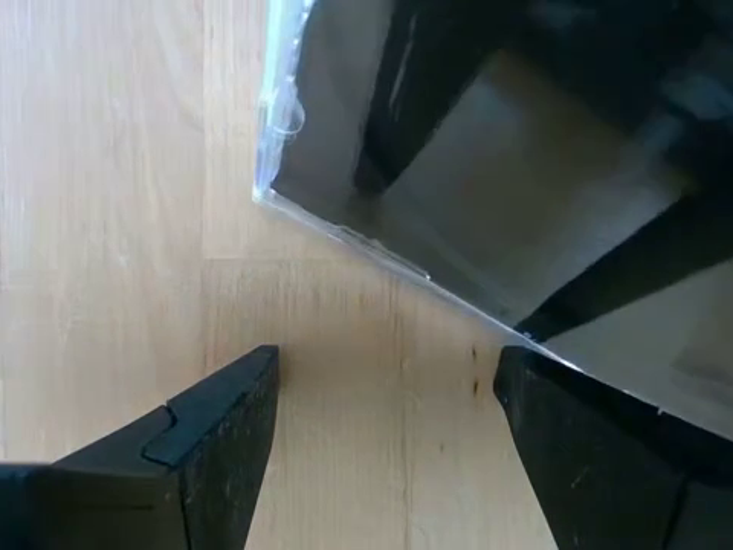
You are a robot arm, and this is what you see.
How far is pixel (277, 159) from me, looking through this camera?
Options: 16.7 cm | 10.1 cm | 27.7 cm | 6.1 cm
Answer:
10.1 cm
Compute the depth of pixel (251, 75) in camera coordinates.
Options: 10.5 cm | 4.8 cm
Answer:
10.5 cm
What is the distance between the camera and pixel (469, 342)?
Options: 3.3 cm | 6.0 cm | 10.9 cm
Answer:
10.9 cm
What's the depth of pixel (214, 527) in this frame?
Options: 2.1 cm | 6.8 cm | 3.8 cm
Answer:
6.8 cm
What's the distance from my viewpoint to pixel (78, 269)?
Options: 10.4 cm | 15.3 cm
Answer:
10.4 cm
Can you tell if pixel (75, 34) is more than 5 cm away from the camera?
Options: Yes | No
Answer:
Yes
How far does pixel (106, 26) lie from the point of view of this shot?
Options: 19.6 cm | 10.2 cm | 5.3 cm
Answer:
10.2 cm
Straight-line distance, pixel (78, 269) to pixel (469, 342)?
Options: 4.5 cm | 8.7 cm | 6.2 cm
Answer:
8.7 cm
